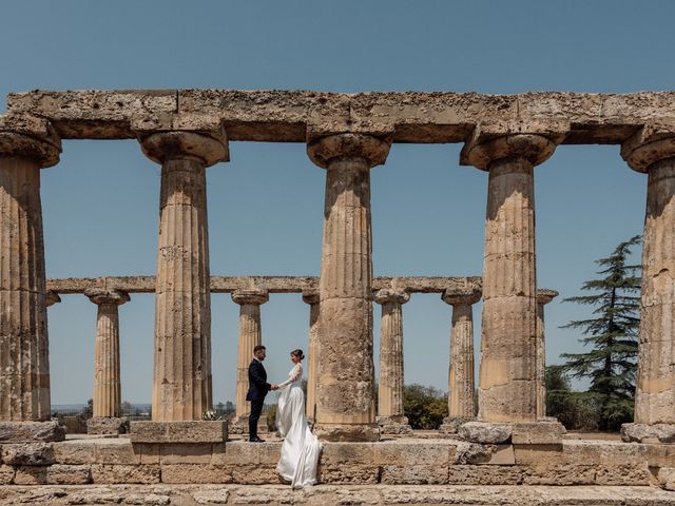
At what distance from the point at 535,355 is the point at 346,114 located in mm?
7154

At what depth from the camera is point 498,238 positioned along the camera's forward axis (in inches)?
634

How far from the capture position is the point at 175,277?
51.3 ft

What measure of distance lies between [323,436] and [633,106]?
34.7 feet

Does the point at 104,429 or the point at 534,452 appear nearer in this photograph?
the point at 534,452

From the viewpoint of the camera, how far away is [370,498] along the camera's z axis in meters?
13.5

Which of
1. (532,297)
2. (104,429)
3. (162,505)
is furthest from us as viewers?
(104,429)

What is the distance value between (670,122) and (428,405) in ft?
128

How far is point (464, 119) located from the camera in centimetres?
1584

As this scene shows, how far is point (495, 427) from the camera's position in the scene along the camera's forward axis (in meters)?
15.1

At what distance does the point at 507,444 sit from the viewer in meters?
15.1

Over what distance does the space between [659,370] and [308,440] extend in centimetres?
834

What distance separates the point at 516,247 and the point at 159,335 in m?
8.58

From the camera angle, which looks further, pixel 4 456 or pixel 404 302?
pixel 404 302

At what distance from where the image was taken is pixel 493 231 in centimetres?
1630

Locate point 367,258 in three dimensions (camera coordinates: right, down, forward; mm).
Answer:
(723, 139, 16188)

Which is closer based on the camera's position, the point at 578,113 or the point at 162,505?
the point at 162,505

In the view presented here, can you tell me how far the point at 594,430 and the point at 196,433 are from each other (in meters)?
33.7

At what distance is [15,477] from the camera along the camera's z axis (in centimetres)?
1476

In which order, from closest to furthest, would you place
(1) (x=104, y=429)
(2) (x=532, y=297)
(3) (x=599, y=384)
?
(2) (x=532, y=297) < (1) (x=104, y=429) < (3) (x=599, y=384)

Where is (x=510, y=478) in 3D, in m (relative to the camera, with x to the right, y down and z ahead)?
(3.83, 4.97, 14.88)

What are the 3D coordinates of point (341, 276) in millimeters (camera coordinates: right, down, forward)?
(87, 560, 15883)

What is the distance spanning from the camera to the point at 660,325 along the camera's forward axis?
15859mm
